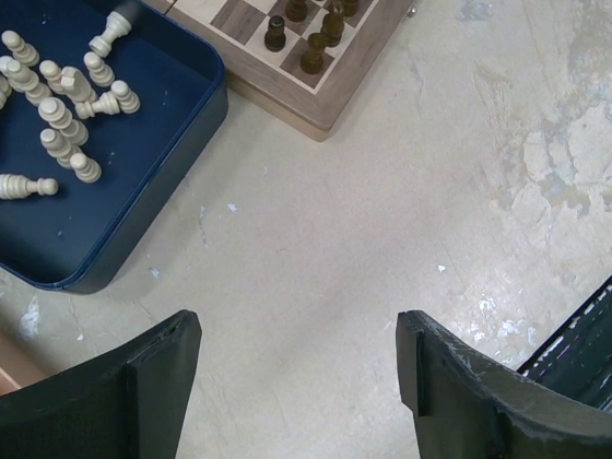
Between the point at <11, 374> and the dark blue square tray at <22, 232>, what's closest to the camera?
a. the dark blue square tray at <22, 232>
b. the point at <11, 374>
b
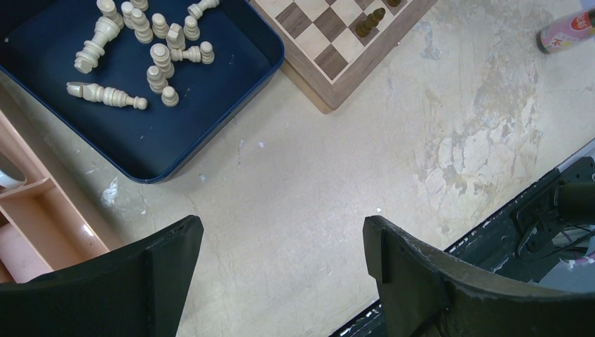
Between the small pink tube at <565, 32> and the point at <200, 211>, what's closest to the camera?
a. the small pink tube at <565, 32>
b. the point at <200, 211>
b
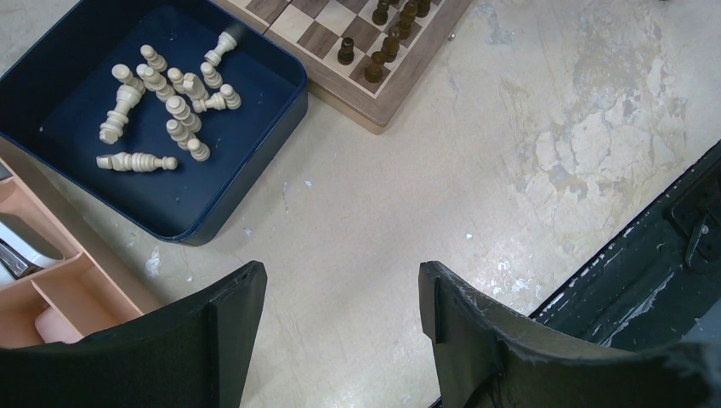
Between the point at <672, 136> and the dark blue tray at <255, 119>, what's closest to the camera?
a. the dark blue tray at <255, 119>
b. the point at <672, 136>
a
